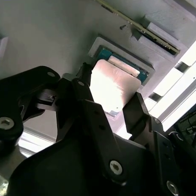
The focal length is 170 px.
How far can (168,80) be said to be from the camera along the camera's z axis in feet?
0.55

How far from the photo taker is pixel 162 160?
0.08 metres

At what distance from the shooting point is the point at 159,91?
0.18 meters

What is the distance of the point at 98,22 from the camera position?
0.445 feet

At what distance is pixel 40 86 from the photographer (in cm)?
9.5

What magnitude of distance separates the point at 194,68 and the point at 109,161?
141mm

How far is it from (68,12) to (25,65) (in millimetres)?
64

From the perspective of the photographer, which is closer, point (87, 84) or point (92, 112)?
point (92, 112)

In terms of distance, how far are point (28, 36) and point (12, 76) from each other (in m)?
0.07

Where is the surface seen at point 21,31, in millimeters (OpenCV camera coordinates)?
(-65, -57, 142)

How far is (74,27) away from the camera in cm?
13.8

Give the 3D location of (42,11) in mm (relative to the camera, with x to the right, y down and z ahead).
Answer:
(-45, -70, 133)

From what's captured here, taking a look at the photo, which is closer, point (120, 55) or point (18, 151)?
point (18, 151)

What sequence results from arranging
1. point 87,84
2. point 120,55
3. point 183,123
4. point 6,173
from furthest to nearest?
point 183,123, point 120,55, point 87,84, point 6,173

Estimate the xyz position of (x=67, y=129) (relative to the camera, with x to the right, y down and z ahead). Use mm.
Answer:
(-18, 18, 99)

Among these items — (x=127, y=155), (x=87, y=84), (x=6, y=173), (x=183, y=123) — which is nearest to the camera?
(x=6, y=173)

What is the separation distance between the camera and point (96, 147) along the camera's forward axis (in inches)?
2.74

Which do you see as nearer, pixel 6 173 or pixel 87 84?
pixel 6 173

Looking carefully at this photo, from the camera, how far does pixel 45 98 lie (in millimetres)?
104

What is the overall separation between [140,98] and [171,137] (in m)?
0.04

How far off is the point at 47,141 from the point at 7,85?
154 millimetres

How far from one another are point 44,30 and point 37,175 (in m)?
0.12

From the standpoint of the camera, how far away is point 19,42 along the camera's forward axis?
147mm
